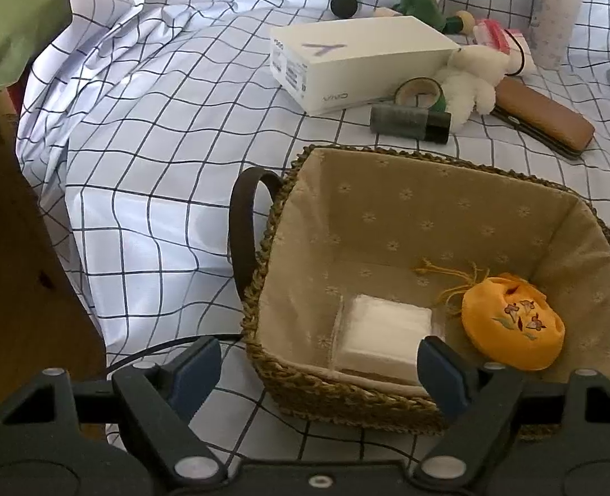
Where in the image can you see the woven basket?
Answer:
431,274
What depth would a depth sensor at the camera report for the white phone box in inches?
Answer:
The depth is 13.3 inches.
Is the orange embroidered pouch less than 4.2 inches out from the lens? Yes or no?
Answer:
no
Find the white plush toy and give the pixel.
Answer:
473,74
